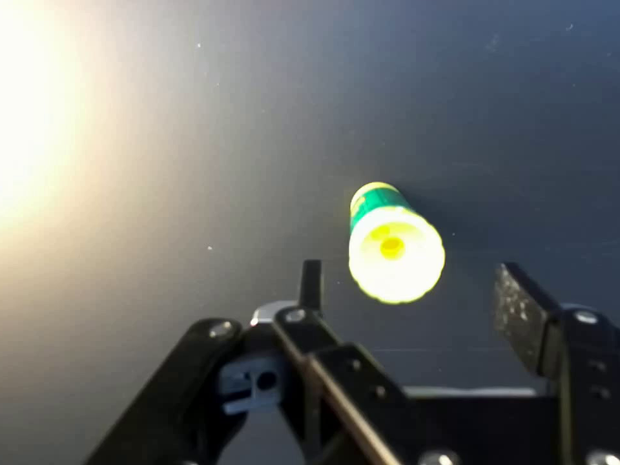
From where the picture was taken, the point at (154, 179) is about 27.8 cm away.
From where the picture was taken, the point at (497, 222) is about 26.3 cm away.
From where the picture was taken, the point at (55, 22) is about 26.9 cm away.
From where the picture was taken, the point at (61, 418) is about 30.8 cm away.
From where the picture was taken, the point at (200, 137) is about 27.2 cm away.
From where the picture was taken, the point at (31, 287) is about 29.6 cm away.
